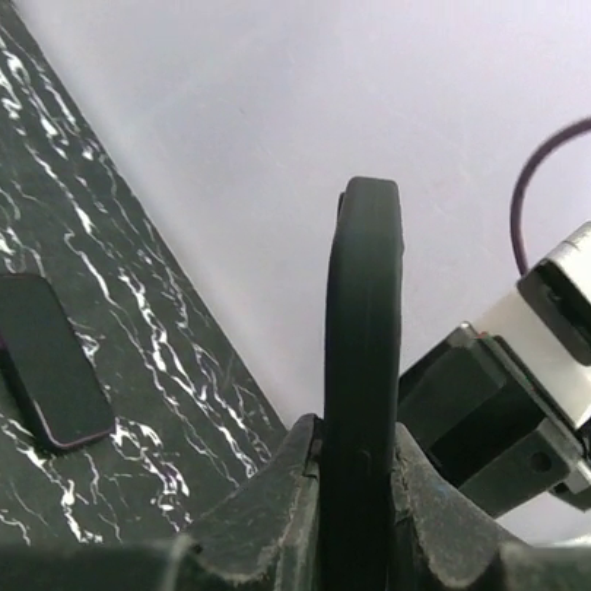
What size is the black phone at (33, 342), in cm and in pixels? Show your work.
Actual size ≈ 15.2 cm
Edges: (2, 274), (82, 446)
Apparent size = √((82 − 2)² + (446 − 274)²) = 190 px
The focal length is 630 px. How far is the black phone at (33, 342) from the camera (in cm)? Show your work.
Distance = focal length × actual size / apparent size = 630 × 15.2 / 190 = 50.4 cm
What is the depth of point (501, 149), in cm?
68.3
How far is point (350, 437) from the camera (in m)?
0.102
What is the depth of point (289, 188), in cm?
74.4
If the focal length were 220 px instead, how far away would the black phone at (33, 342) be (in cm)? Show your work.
Distance = focal length × actual size / apparent size = 220 × 15.2 / 190 = 17.6 cm
